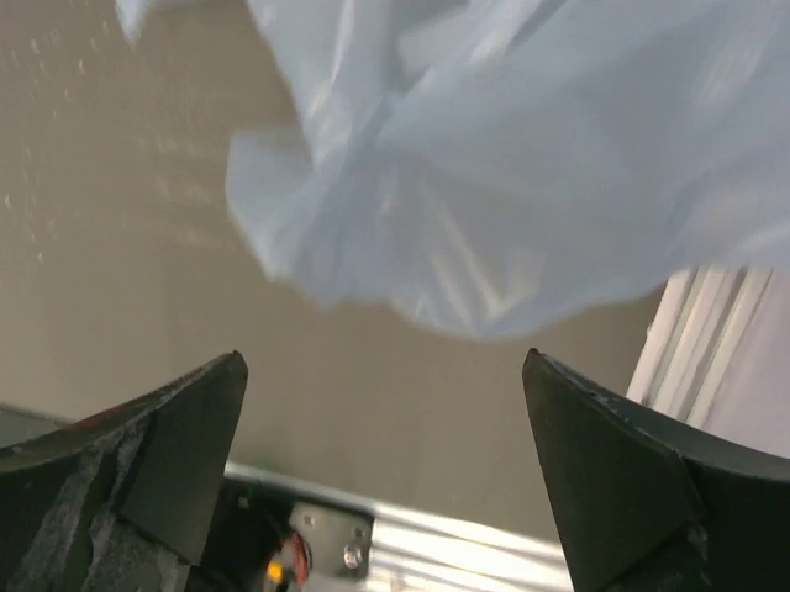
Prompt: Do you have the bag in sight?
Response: yes

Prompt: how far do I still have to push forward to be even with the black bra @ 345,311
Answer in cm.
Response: I don't see any black bra in this image.

